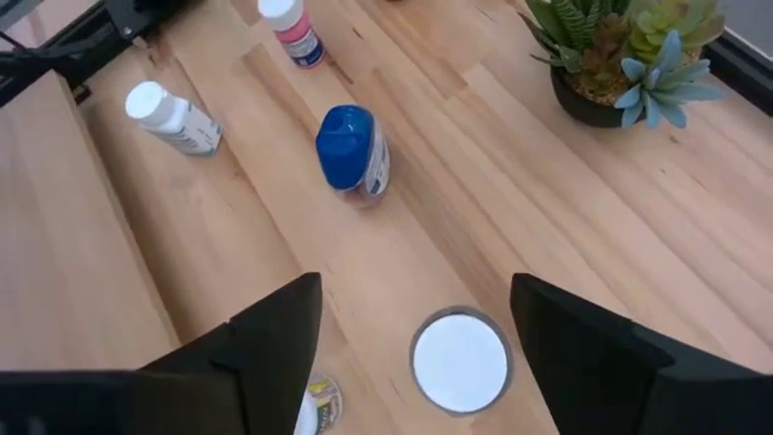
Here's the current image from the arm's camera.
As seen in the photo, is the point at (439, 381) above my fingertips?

No.

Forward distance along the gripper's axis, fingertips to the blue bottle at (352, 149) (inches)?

7.6 in.

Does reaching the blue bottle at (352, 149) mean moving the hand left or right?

Left.

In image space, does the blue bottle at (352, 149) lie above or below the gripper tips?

Above.

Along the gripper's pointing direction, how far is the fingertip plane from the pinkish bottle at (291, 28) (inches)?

12.6 in.

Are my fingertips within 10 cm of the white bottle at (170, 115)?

No.

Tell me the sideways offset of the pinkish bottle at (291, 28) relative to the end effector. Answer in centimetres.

9.8 cm to the left.

